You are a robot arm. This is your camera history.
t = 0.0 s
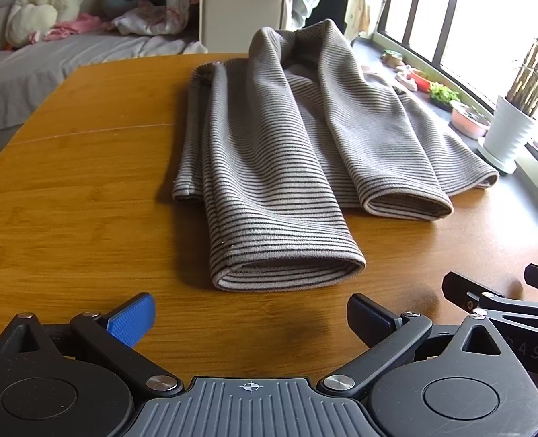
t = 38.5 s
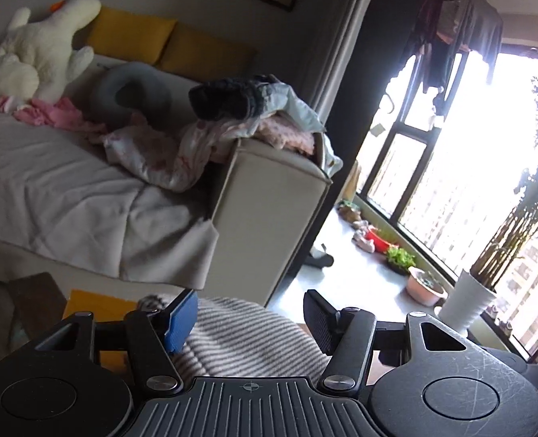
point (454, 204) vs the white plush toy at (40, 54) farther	Point (454, 204)
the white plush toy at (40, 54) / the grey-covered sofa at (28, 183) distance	65.9 centimeters
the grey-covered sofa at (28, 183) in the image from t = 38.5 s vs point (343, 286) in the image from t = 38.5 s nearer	The grey-covered sofa at (28, 183) in the image from t = 38.5 s
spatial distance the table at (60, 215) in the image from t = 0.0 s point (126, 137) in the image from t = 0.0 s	11.0 centimeters
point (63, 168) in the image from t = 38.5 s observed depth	61.4 centimeters
